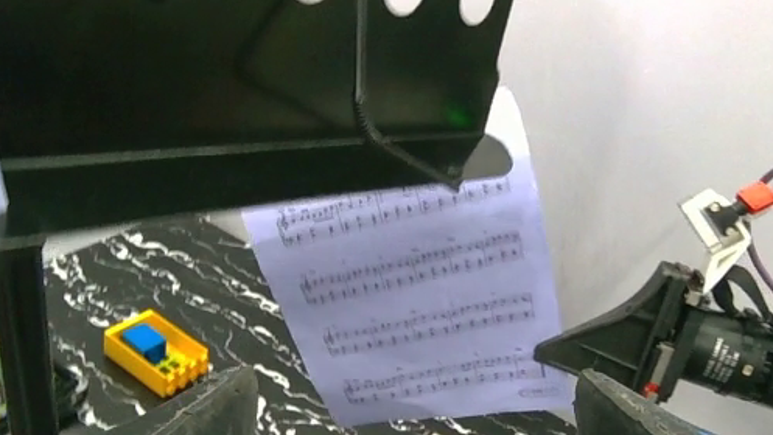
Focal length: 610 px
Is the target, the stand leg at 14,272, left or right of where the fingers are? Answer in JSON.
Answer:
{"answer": "left"}
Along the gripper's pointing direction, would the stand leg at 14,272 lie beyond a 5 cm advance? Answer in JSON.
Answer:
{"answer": true}
